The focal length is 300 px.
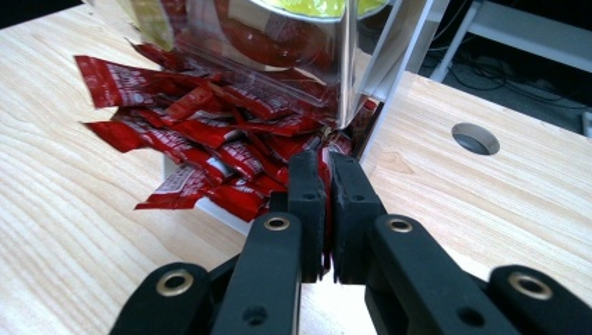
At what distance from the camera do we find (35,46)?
357 millimetres

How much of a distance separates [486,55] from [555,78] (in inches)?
14.84

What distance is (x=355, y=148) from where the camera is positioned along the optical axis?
0.151m

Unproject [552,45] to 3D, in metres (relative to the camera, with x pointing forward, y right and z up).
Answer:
(1.387, 1.181, 0.561)

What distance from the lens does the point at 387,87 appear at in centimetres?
13.1

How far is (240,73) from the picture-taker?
0.117m

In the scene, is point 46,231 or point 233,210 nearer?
point 233,210

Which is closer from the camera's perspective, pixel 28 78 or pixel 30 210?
pixel 30 210

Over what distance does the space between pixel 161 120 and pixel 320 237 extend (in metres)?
0.110

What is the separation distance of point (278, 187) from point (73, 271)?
156mm

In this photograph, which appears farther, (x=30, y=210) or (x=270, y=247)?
(x=30, y=210)

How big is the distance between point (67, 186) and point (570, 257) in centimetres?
39.8

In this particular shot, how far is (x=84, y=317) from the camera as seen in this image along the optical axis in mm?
178

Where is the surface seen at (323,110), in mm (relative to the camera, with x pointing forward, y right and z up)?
(109, 10, 20)

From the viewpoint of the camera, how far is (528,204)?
269mm

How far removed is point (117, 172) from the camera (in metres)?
0.249

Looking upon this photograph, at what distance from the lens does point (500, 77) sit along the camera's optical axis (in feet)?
5.644
